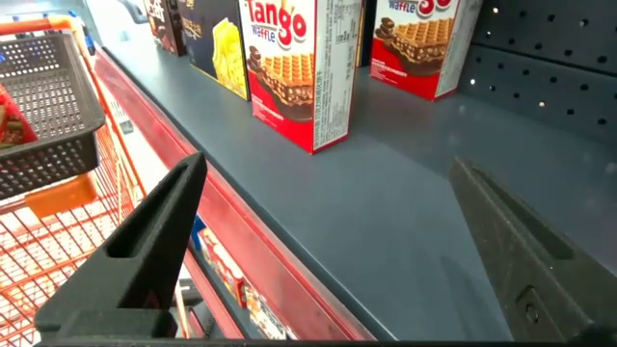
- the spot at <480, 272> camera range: 7.8 in
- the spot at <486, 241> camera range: 4.0 in
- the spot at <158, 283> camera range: 3.2 in
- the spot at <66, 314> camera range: 2.5 in
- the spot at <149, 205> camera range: 3.6 in
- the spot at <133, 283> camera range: 2.7 in
